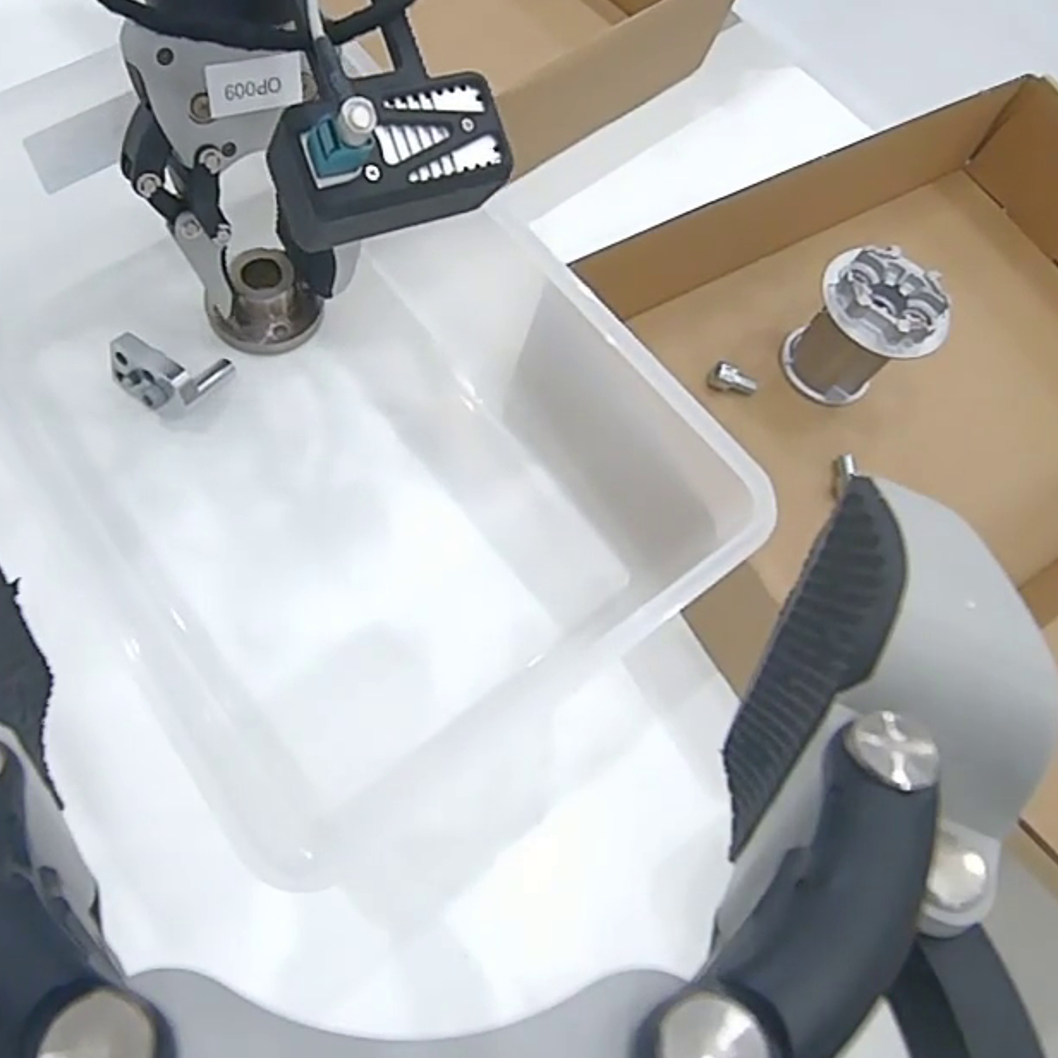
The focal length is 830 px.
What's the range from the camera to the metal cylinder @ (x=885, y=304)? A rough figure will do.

roughly 35cm

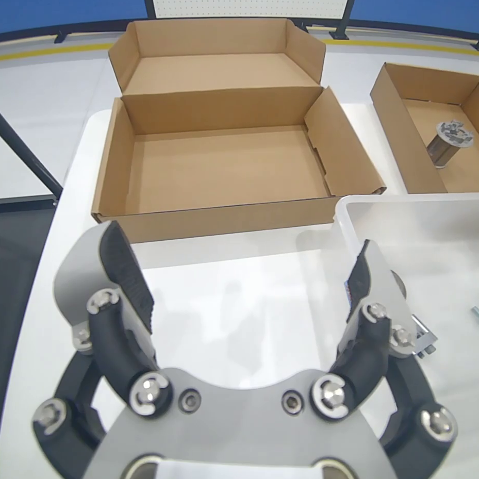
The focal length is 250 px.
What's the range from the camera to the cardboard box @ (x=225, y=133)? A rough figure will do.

roughly 41cm

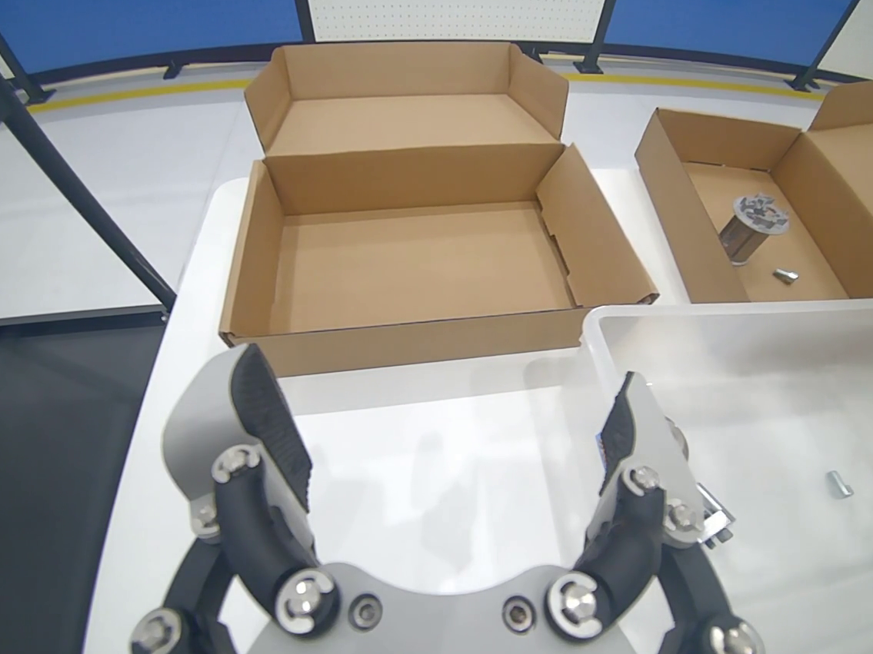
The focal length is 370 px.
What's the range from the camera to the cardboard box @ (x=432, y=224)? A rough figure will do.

roughly 41cm

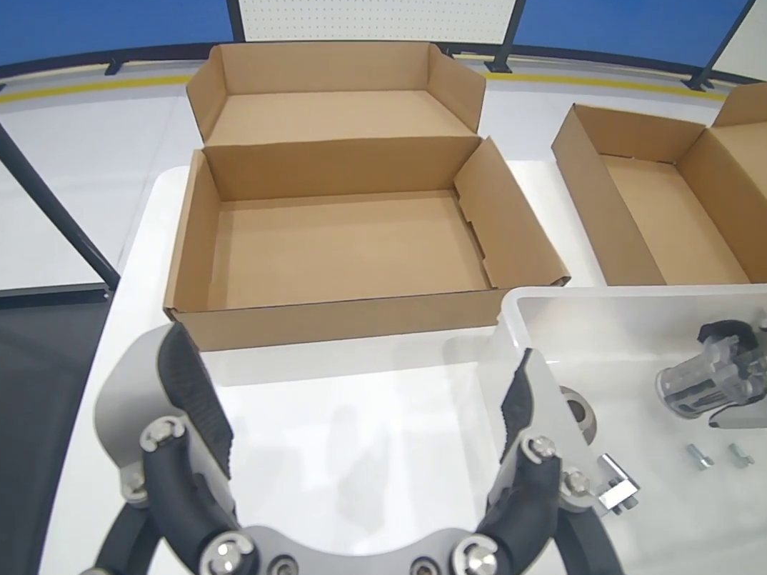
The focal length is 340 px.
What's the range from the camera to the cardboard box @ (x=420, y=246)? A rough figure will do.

roughly 38cm

